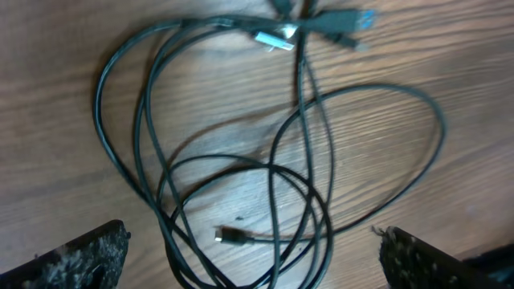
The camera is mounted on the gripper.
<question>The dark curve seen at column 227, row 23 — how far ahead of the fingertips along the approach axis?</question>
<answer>116 millimetres</answer>
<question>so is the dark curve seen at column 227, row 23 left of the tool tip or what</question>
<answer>yes</answer>
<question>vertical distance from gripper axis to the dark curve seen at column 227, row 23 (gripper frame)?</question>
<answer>69 millimetres up</answer>
